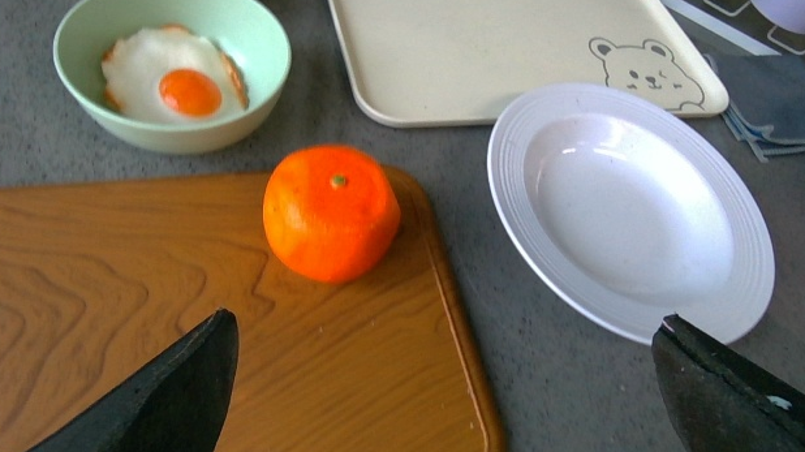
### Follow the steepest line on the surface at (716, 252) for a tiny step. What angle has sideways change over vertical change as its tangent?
53 degrees.

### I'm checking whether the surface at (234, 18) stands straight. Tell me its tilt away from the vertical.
21 degrees.

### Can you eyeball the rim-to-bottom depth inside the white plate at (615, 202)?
0.03 m.

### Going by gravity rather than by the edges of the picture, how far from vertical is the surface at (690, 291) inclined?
57 degrees.

